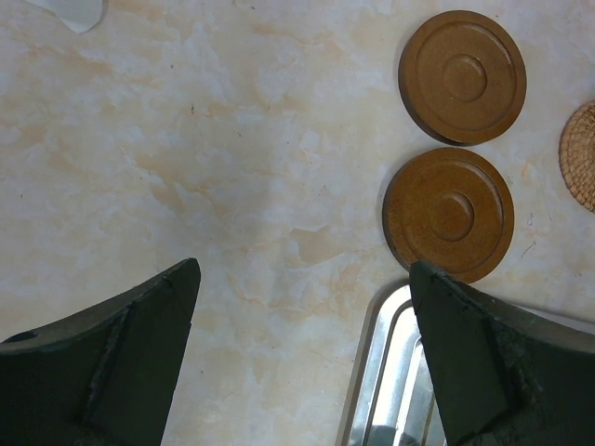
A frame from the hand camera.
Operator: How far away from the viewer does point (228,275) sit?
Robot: Its depth is about 0.264 m.
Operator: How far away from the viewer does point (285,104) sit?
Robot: Its depth is about 0.276 m.
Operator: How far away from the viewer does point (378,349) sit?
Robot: Its depth is about 0.275 m.
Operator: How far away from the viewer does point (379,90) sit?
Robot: Its depth is about 0.289 m.
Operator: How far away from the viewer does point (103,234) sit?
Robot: Its depth is about 0.251 m.
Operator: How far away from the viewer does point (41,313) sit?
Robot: Its depth is about 0.242 m.
